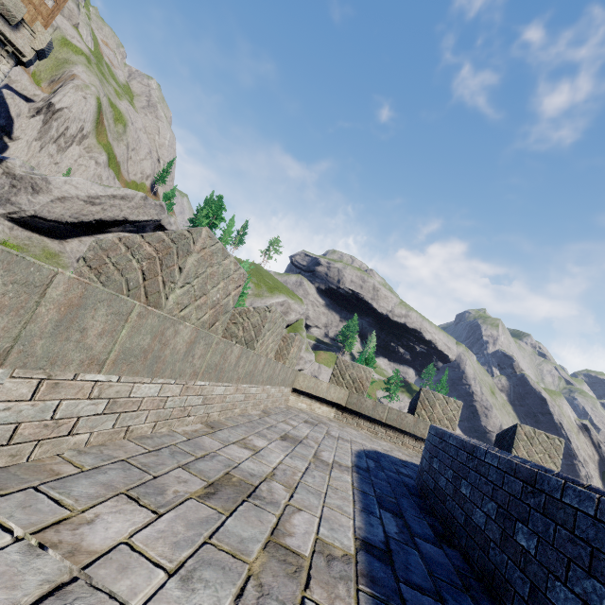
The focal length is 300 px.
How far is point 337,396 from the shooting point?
9969 millimetres

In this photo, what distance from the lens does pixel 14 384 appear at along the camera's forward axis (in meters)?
1.53

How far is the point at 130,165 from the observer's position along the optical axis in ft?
201

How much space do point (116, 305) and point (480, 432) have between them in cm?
9677

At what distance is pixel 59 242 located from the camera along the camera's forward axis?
1363 inches

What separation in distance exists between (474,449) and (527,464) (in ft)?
3.17

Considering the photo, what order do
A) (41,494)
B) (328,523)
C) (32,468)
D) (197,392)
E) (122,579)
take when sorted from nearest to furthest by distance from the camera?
(122,579) < (41,494) < (32,468) < (328,523) < (197,392)

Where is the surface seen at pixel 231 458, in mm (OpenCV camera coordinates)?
(-693, 1510, 2938)

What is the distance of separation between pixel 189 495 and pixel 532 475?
8.07ft

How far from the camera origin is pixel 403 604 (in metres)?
1.79

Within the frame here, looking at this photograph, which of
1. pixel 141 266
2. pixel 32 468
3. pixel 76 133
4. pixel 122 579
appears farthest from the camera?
pixel 76 133

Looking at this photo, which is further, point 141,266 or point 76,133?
point 76,133

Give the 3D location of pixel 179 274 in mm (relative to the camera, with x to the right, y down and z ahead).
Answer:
(-1215, -275, 2979)

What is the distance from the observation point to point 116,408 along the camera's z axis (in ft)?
7.48

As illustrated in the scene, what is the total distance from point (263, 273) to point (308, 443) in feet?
173

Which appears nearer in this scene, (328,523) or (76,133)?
(328,523)

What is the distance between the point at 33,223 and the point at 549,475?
43427mm

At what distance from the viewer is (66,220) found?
1304 inches

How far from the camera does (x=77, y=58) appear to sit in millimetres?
54500

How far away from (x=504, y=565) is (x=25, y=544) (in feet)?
9.54

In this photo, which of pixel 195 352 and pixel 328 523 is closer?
pixel 328 523

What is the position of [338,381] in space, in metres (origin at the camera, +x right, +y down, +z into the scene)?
(1.29, 2.79, 10.71)

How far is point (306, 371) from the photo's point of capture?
66.7 m
